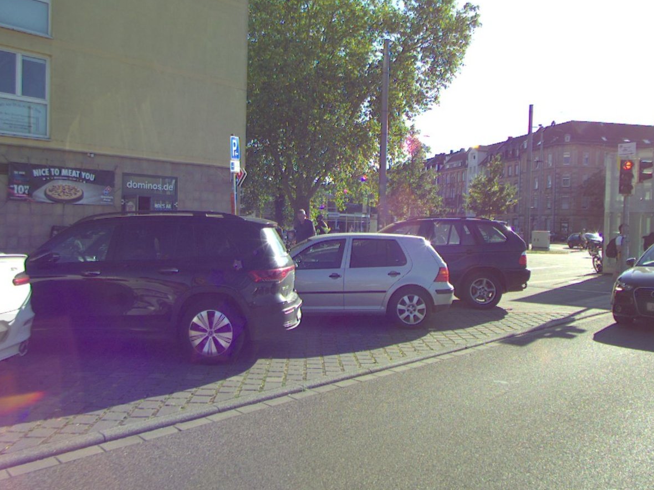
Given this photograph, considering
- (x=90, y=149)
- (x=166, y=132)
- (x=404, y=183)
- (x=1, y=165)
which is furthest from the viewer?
(x=404, y=183)

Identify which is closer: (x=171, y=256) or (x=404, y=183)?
(x=171, y=256)

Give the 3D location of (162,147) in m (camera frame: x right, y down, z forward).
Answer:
(-5.21, -2.97, 16.87)

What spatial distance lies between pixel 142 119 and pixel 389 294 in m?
11.1

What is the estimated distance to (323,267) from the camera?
856 cm

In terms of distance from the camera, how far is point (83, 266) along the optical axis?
6.07 meters

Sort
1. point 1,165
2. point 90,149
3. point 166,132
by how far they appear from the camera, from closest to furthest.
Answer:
point 1,165 → point 90,149 → point 166,132

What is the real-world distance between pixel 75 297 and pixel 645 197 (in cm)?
1909

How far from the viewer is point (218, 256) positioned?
6.10 m

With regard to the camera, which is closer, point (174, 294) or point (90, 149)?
point (174, 294)

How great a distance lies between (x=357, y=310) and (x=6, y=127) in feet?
36.0

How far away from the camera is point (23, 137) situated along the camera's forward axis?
13.8 metres

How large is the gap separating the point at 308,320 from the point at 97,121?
1014cm

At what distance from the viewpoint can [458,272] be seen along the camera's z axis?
35.7 ft

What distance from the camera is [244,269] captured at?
6.07 m

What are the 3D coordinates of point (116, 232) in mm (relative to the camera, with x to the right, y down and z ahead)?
(-2466, -137, 6217)

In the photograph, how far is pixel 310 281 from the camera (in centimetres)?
849

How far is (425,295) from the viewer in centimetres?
855

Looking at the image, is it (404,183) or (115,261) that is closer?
(115,261)

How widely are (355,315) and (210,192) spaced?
1037 cm

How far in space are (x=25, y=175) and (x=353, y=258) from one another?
399 inches

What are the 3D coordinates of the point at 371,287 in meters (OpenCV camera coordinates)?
(0.65, 0.62, 8.51)

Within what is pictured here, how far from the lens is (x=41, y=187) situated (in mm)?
14315
